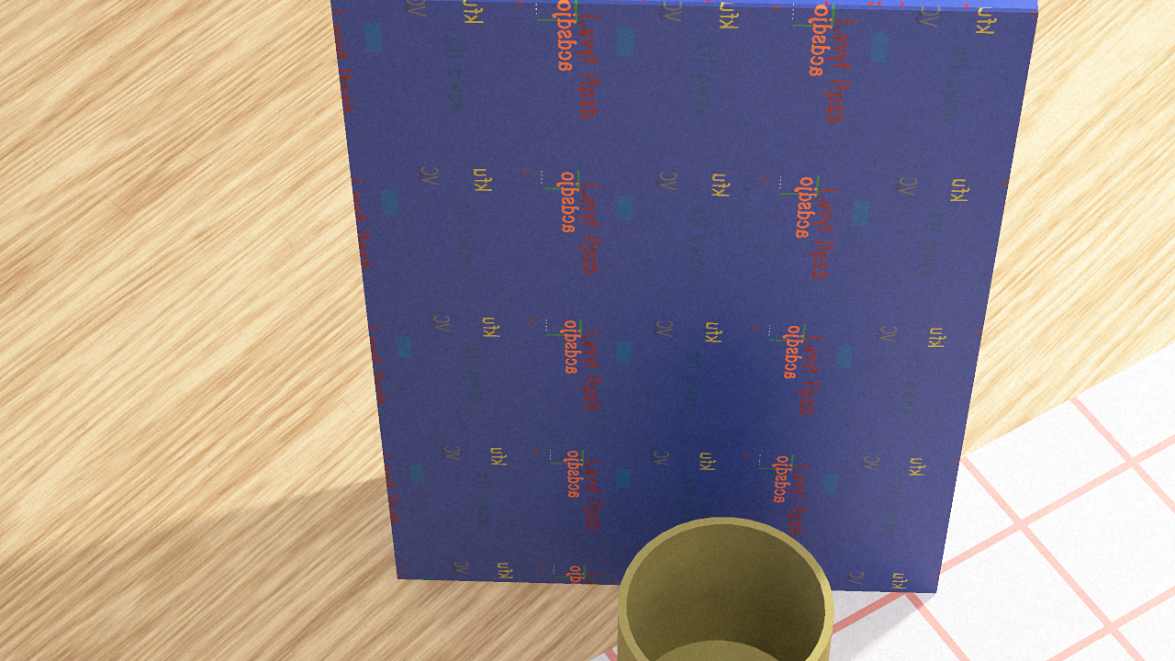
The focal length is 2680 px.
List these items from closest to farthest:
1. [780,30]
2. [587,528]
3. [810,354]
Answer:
[780,30], [810,354], [587,528]

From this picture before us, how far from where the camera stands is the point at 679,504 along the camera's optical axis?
3.120ft

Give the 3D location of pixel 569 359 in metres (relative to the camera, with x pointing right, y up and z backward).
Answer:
(-0.006, -0.010, -0.887)

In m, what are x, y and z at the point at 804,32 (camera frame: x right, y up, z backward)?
(0.062, 0.085, -0.763)

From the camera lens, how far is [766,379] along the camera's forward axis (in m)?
0.892

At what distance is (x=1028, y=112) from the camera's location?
3.753ft

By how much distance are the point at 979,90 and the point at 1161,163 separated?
0.369 m

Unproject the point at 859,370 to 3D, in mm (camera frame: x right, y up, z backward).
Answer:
(90, -13, -886)

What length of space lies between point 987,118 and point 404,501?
0.909ft

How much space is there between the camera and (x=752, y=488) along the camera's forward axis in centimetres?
94.2

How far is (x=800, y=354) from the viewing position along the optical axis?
2.888 ft

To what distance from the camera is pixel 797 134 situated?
2.613 feet

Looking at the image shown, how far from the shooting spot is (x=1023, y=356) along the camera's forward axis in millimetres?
1063

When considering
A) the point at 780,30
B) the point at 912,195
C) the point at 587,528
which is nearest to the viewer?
the point at 780,30

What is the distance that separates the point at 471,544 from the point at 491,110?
9.17 inches

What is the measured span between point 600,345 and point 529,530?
11.3 centimetres

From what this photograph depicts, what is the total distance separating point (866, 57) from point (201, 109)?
452 millimetres

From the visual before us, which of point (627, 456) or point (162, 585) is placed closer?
point (627, 456)

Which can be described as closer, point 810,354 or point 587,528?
point 810,354

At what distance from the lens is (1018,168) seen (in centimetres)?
112.4

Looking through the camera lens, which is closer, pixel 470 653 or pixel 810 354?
pixel 810 354

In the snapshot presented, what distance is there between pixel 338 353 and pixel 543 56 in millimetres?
317

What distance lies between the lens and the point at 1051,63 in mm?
1162
